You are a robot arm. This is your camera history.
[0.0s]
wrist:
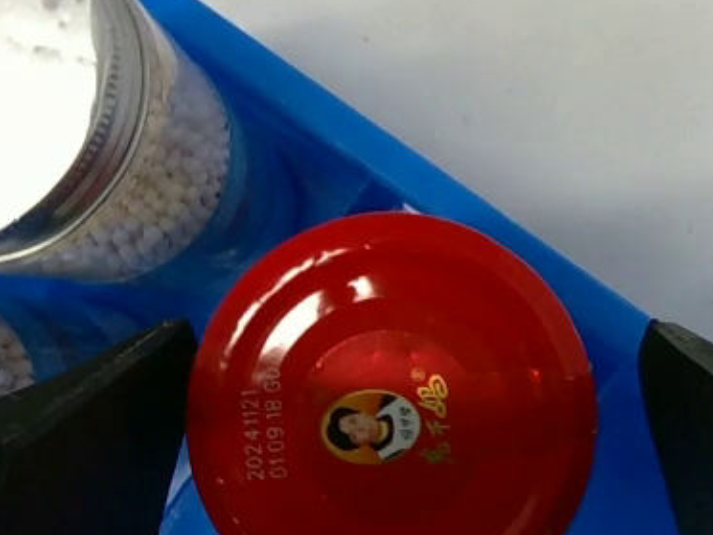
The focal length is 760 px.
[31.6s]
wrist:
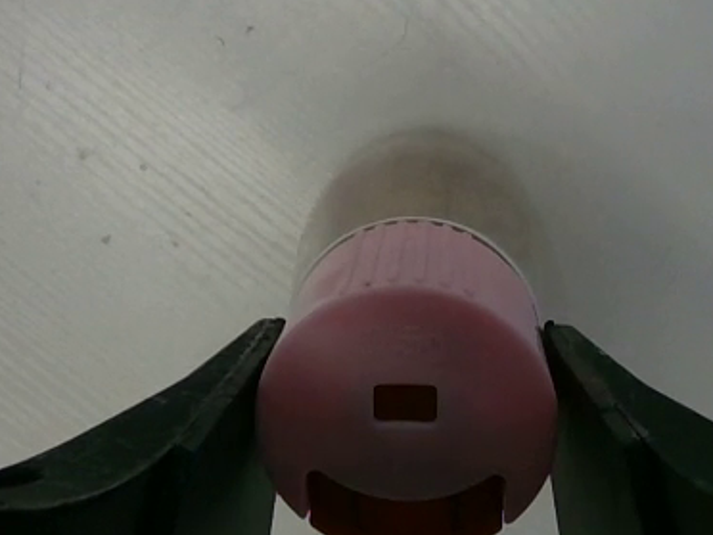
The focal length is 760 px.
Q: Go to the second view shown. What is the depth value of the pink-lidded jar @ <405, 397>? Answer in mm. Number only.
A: 115
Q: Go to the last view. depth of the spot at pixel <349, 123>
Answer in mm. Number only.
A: 210
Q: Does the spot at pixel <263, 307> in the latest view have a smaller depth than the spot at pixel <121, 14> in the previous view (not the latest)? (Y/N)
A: N
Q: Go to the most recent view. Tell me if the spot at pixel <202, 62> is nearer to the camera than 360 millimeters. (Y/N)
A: Y
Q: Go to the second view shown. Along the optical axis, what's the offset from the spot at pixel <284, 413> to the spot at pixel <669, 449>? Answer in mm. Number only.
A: -37
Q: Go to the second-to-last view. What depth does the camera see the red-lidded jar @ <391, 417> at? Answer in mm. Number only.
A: 119
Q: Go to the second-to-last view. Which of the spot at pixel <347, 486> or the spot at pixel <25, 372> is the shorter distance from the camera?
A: spot at pixel <347, 486>
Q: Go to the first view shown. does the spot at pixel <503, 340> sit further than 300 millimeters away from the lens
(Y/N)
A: N
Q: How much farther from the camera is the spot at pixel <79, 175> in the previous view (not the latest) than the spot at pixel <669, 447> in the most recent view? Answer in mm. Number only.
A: 35
